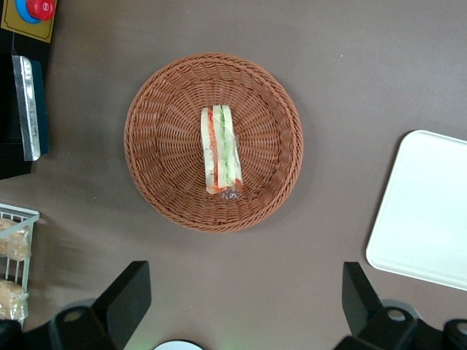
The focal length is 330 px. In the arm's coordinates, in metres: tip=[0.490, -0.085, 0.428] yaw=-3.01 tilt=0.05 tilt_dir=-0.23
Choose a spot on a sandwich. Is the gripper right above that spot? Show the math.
Sandwich: pixel (221, 157)
Spot straight below the gripper: (276, 156)
Error right in the picture ≈ -0.079 m
Error up in the picture ≈ 0.010 m
Picture right, in the arm's axes = (cos(yaw), sin(yaw)) = (cos(-3.01), sin(-3.01)) = (-0.991, -0.131)
Picture up, in the arm's axes = (-sin(yaw), cos(yaw)) = (0.131, -0.991)
Move = error right × picture right + error up × picture up = -0.079 × (-0.991, -0.131) + 0.010 × (0.131, -0.991) = (0.080, 0.000) m
New position = tip + move = (0.490, -0.085) + (0.080, 0.000) = (0.570, -0.085) m
Length of the move = √(0.080² + 0.000²) = 0.080 m
Lined up (within 0.02 m)? 0.080 ≥ 0.02, so no
